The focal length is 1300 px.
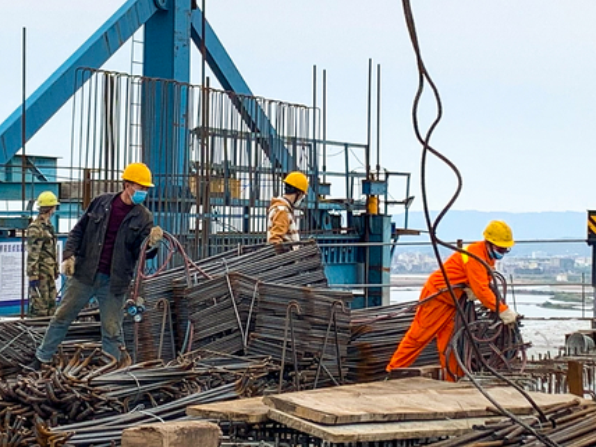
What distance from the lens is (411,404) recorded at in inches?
331

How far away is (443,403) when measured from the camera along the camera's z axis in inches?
338

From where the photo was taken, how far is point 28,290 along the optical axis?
1666 centimetres

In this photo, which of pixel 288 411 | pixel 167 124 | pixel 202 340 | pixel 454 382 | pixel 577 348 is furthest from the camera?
pixel 167 124

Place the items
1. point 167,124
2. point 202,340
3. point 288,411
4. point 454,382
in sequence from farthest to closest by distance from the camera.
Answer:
1. point 167,124
2. point 202,340
3. point 454,382
4. point 288,411

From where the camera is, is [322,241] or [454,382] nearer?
[454,382]

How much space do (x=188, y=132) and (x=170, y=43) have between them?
4.22 m

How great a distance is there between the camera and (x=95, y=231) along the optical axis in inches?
449

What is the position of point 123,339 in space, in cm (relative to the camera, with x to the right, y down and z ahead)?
(-159, 105, 1182)

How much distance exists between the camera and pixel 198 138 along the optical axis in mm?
19780

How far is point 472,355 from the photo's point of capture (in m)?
11.3

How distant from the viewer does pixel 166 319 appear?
12.4m

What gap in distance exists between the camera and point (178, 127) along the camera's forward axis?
734 inches

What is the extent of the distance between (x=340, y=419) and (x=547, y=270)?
18153 mm

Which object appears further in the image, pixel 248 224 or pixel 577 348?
pixel 248 224

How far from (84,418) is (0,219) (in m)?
10.3

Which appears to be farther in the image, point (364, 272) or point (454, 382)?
point (364, 272)

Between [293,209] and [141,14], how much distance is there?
336 inches

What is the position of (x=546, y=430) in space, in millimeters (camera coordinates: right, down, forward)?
(1569, 1310, 8208)

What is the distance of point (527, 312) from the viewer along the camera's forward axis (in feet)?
73.1

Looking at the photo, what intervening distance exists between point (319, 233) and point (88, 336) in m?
10.6

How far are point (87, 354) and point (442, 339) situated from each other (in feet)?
10.8

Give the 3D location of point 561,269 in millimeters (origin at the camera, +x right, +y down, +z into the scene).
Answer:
(5286, 921, 26096)
